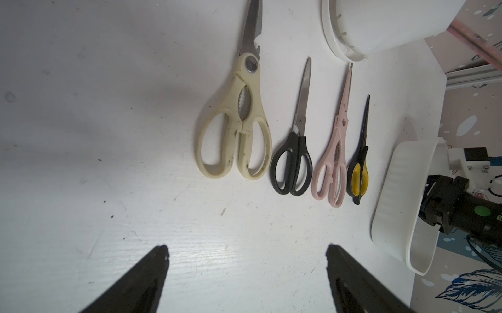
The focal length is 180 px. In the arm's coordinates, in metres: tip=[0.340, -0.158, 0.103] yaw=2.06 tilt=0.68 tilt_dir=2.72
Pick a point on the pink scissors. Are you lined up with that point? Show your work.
Pink scissors: pixel (333, 158)
Where the gripper would land if it went straight down: (198, 203)
Offset right in the image ≈ 0.210 m
Offset up in the image ≈ 0.030 m
Image right, in the arm's axes = (cos(yaw), sin(yaw)) = (cos(2.06), sin(2.06)) = (-0.470, 0.883)
Image up, in the arm's axes = (-sin(yaw), cos(yaw)) = (-0.883, -0.470)
Move = offset right × image right + offset up × image up = 0.210 × (-0.470, 0.883) + 0.030 × (-0.883, -0.470) = (-0.125, 0.171) m
Goal = tip + move = (0.340, -0.158) + (-0.125, 0.171) = (0.215, 0.013) m
Distance to move = √((-0.125)² + 0.171²) = 0.212 m
Lined up (within 0.02 m)? 0.212 ≥ 0.02, so no
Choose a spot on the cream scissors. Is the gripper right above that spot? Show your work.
Cream scissors: pixel (246, 74)
Where the gripper would land if it went straight down: (198, 203)
Offset right in the image ≈ 0.046 m
Offset up in the image ≈ 0.118 m
Image right, in the arm's axes = (cos(yaw), sin(yaw)) = (cos(2.06), sin(2.06)) = (-0.470, 0.883)
Image up, in the arm's axes = (-sin(yaw), cos(yaw)) = (-0.883, -0.470)
Move = offset right × image right + offset up × image up = 0.046 × (-0.470, 0.883) + 0.118 × (-0.883, -0.470) = (-0.126, -0.015) m
Goal = tip + move = (0.340, -0.158) + (-0.126, -0.015) = (0.214, -0.173) m
Distance to move = √((-0.126)² + (-0.015)²) = 0.127 m
Lined up (within 0.02 m)? 0.127 ≥ 0.02, so no
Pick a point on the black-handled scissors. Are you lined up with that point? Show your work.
Black-handled scissors: pixel (295, 146)
Where the gripper would land if it went straight down: (198, 203)
Offset right in the image ≈ 0.118 m
Offset up in the image ≈ 0.049 m
Image right, in the arm's axes = (cos(yaw), sin(yaw)) = (cos(2.06), sin(2.06)) = (-0.470, 0.883)
Image up, in the arm's axes = (-sin(yaw), cos(yaw)) = (-0.883, -0.470)
Move = offset right × image right + offset up × image up = 0.118 × (-0.470, 0.883) + 0.049 × (-0.883, -0.470) = (-0.099, 0.081) m
Goal = tip + move = (0.340, -0.158) + (-0.099, 0.081) = (0.241, -0.077) m
Distance to move = √((-0.099)² + 0.081²) = 0.128 m
Lined up (within 0.02 m)? 0.128 ≥ 0.02, so no
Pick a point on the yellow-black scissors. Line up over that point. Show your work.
Yellow-black scissors: pixel (358, 177)
Where the gripper would land if it went straight down: (198, 203)
Offset right in the image ≈ 0.267 m
Offset up in the image ≈ -0.004 m
Image right, in the arm's axes = (cos(yaw), sin(yaw)) = (cos(2.06), sin(2.06)) = (-0.470, 0.883)
Image up, in the arm's axes = (-sin(yaw), cos(yaw)) = (-0.883, -0.470)
Move = offset right × image right + offset up × image up = 0.267 × (-0.470, 0.883) + (-0.004) × (-0.883, -0.470) = (-0.122, 0.238) m
Goal = tip + move = (0.340, -0.158) + (-0.122, 0.238) = (0.218, 0.080) m
Distance to move = √((-0.122)² + 0.238²) = 0.267 m
Lined up already (within 0.02 m)? 0.267 ≥ 0.02, so no
